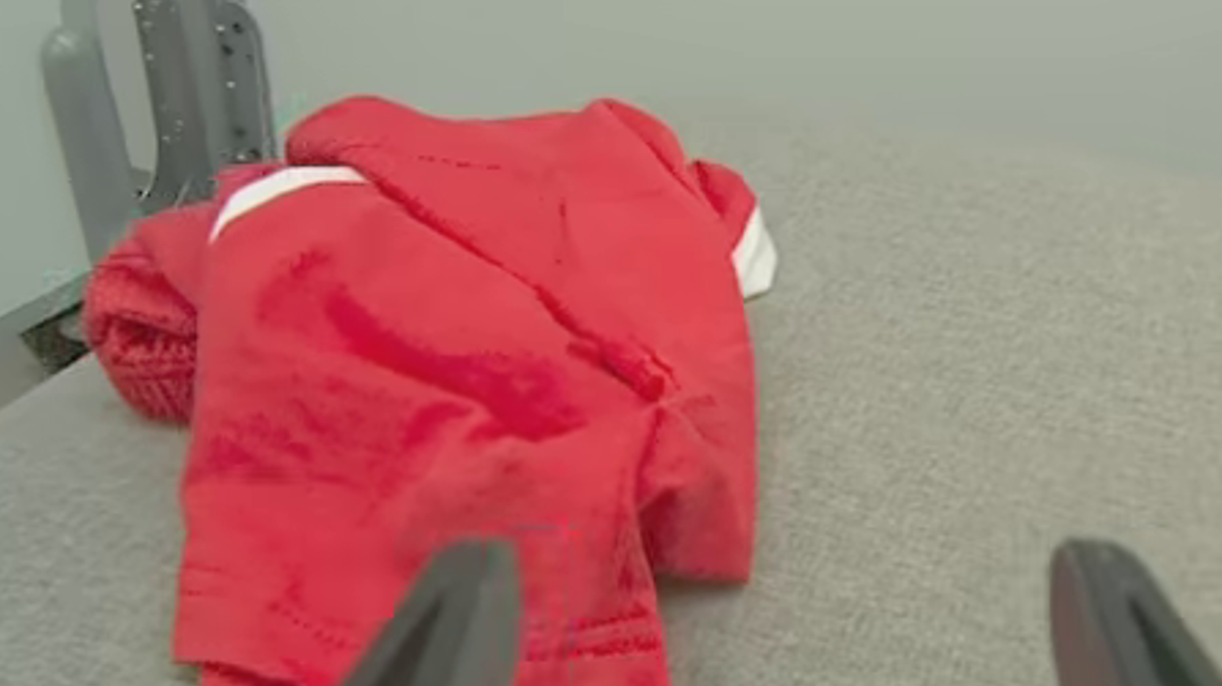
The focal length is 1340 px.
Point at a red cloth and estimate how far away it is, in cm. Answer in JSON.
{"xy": [433, 329], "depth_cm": 28.1}
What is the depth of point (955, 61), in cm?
79.6
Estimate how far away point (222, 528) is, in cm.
25.8
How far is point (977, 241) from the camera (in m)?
0.41
